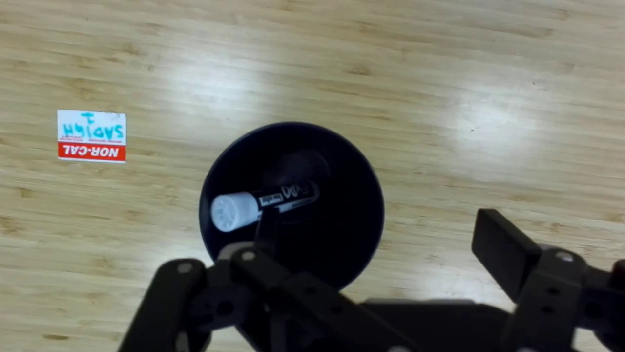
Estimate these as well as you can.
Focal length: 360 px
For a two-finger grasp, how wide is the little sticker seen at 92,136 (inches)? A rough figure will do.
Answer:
2
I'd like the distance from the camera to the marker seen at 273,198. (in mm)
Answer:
201
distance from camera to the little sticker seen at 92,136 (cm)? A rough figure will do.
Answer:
27
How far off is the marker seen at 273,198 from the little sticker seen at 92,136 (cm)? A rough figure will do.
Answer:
17
